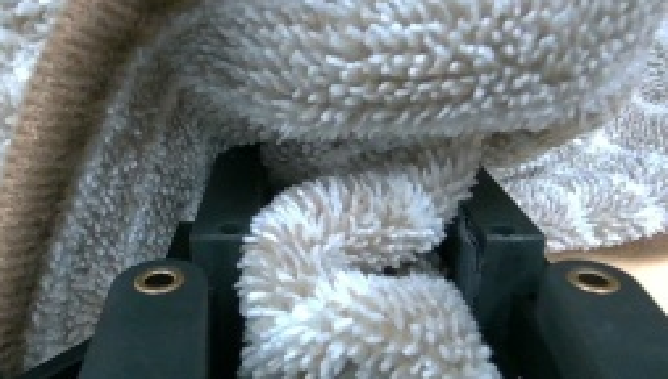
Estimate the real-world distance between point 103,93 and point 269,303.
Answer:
Just about 3.6 cm.
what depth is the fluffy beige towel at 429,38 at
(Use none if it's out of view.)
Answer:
It's about 7.0 cm away.
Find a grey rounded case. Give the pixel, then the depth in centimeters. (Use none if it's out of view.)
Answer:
none
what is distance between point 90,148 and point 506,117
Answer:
I get 5.6 cm.
